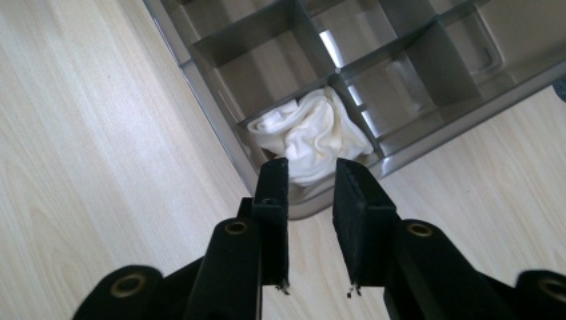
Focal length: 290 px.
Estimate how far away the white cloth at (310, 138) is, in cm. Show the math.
Real size: about 5.5 cm
Endpoints: (291, 101), (328, 174)
Apparent size = sqrt((328 - 291)^2 + (174 - 101)^2) = 82 px
Depth = focal length * real size / apparent size = 290 * 5.5 / 82 = 19.5 cm
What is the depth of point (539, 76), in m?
0.159
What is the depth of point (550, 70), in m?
0.159
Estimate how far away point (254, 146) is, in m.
0.211
